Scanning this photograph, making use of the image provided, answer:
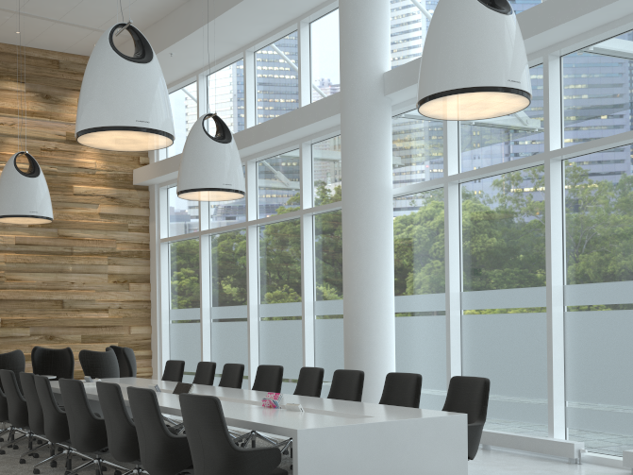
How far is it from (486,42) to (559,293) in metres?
3.51

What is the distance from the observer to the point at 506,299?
9600 millimetres

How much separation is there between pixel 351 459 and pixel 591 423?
3.96 metres

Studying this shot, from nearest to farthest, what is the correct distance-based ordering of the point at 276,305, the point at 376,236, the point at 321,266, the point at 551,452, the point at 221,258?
the point at 551,452, the point at 376,236, the point at 321,266, the point at 276,305, the point at 221,258

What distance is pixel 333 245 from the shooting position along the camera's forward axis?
12.5 meters

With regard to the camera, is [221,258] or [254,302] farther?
[221,258]

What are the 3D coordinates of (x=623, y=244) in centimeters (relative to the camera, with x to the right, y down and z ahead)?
(299, 7, 831)

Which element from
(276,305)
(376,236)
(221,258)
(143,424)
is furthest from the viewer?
(221,258)

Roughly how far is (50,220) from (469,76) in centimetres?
832

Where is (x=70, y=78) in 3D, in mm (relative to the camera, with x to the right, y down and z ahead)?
(-4716, -3012, 16300)

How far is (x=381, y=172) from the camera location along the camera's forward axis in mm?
10681

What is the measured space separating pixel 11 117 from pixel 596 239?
36.8 feet

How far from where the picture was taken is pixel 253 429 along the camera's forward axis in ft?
18.8

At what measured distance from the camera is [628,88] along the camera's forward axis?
8402mm

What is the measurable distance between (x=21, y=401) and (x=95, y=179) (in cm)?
792

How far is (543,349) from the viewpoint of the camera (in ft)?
29.8

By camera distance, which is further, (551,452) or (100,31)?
(100,31)

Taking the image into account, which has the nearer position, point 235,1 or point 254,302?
point 235,1

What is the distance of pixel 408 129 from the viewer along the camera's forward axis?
11.3 metres

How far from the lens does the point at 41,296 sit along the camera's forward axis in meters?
15.5

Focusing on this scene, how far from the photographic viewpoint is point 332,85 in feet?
41.8

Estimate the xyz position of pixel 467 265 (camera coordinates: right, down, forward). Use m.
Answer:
(1.82, 0.35, 10.18)

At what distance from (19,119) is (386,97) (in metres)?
8.02
